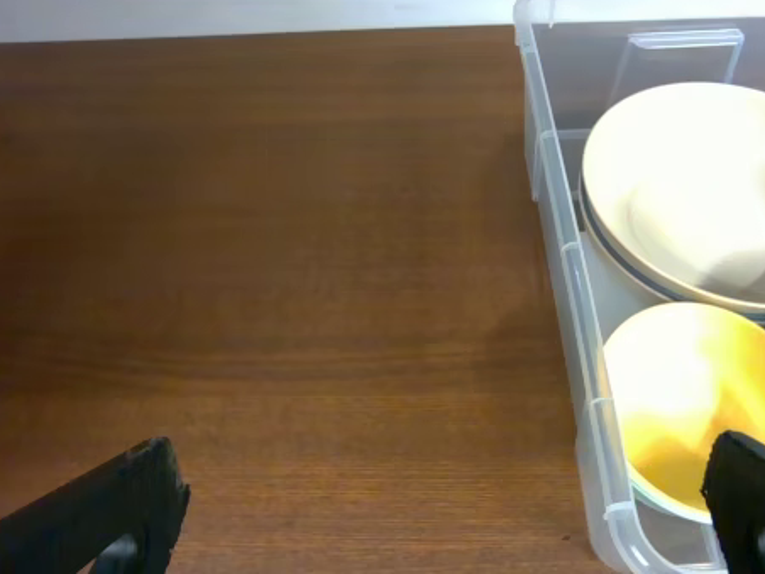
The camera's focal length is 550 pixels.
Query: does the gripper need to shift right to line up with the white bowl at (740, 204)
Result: Yes
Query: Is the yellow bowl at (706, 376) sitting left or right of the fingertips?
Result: Right
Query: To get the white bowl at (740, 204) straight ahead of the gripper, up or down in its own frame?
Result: Down
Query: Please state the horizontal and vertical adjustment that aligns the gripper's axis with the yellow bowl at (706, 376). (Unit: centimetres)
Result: 16.2 cm to the right and 13.9 cm down
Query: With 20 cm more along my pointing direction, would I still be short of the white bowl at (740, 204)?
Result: Yes
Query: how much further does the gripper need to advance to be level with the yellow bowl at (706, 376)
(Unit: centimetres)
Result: 21.0 cm
